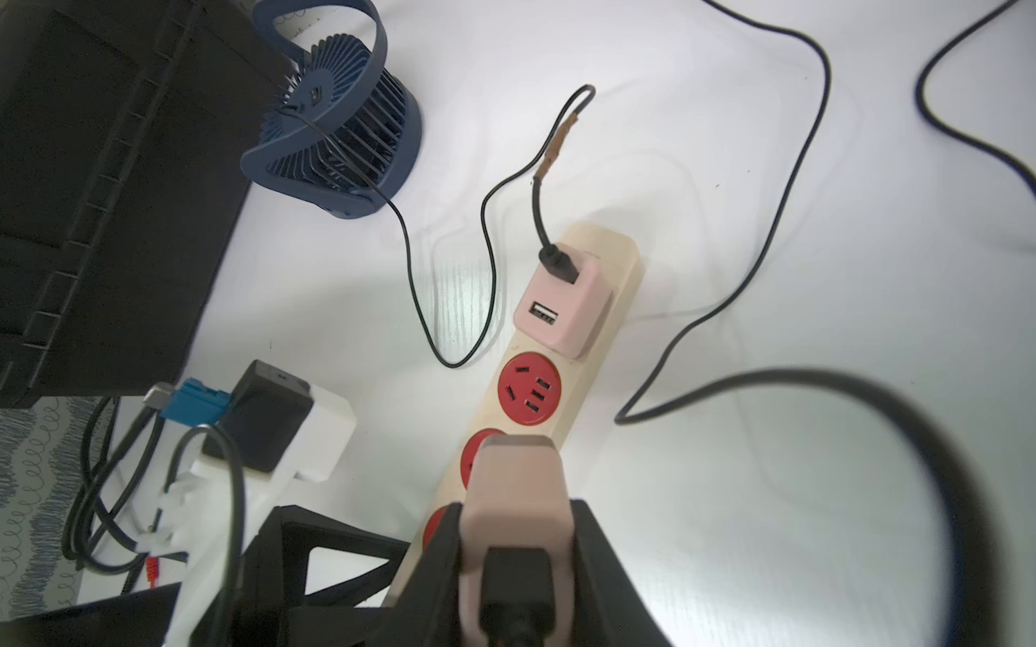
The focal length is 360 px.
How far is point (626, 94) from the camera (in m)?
0.260
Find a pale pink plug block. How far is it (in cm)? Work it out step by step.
Position in the image: (559, 311)
Opposite edges: (543, 344), (588, 254)
Span in the image = sqrt((588 - 543)**2 + (344 - 254)**2) = 101 px
Actual span ~ 4.4 cm
Distance = focal length * actual span / span in the image = 360 * 4.4 / 101 = 15.7 cm
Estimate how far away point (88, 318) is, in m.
0.322
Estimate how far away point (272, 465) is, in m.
0.145
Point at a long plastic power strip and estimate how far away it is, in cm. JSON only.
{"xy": [620, 268], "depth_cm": 21.0}
